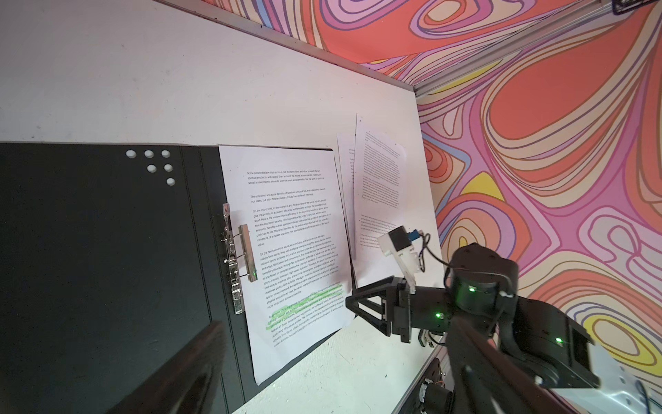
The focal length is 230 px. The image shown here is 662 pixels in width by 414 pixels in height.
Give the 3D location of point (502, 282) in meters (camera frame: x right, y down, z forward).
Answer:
(0.190, 0.082, 0.260)

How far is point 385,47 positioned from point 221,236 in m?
0.513

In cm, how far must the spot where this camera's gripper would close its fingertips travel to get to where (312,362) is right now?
33.5

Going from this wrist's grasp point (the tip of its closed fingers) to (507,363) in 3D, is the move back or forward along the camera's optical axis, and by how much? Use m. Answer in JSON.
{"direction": "back", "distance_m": 0.023}

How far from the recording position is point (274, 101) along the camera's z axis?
0.369 meters

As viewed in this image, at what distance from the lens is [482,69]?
652 millimetres

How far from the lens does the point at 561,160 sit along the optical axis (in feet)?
1.855

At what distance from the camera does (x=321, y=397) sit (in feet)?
1.229

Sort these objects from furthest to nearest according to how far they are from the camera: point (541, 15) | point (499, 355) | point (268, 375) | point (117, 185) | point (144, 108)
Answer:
1. point (541, 15)
2. point (268, 375)
3. point (144, 108)
4. point (117, 185)
5. point (499, 355)

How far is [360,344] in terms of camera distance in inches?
17.71

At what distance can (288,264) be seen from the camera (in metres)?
0.356

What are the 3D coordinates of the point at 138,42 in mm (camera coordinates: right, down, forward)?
(-215, -166, 255)

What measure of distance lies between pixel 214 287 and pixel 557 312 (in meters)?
0.428

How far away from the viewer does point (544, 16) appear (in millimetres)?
534

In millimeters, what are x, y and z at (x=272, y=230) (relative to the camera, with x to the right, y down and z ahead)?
(-89, 37, 343)

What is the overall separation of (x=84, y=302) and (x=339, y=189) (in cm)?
35.7

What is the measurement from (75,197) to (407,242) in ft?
1.251

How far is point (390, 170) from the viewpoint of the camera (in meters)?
0.585

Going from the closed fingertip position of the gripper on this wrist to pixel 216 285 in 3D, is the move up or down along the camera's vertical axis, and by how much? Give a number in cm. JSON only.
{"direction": "down", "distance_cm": 4.3}

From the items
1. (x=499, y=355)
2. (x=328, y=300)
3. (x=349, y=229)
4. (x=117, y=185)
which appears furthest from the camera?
(x=349, y=229)

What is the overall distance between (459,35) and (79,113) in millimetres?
690

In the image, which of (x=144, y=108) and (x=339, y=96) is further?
(x=339, y=96)

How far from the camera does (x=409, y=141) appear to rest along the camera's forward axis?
2.215ft

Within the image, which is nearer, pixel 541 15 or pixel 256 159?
pixel 256 159

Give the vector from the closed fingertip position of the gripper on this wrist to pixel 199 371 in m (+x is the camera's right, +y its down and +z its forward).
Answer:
(-0.044, 0.001, -0.017)

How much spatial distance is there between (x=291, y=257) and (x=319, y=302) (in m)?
0.090

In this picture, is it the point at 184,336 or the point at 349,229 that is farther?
the point at 349,229
